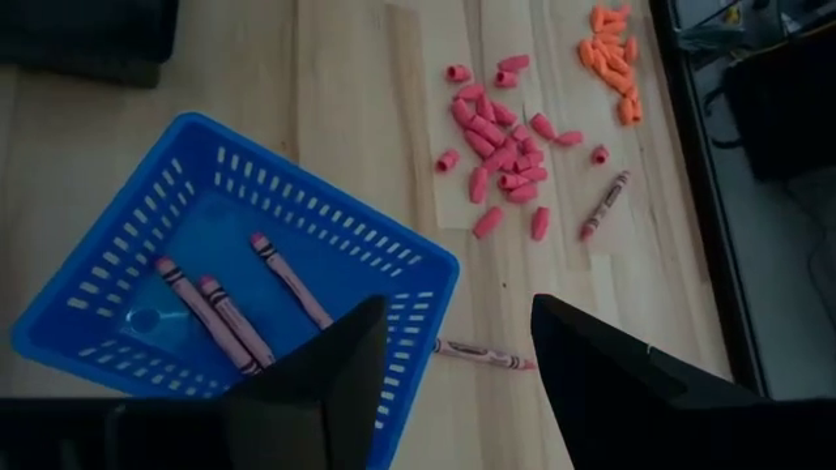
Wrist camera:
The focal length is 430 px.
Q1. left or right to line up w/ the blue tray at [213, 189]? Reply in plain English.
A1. Left for the blue tray.

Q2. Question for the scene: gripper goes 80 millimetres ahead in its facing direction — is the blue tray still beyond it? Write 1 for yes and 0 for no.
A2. 1

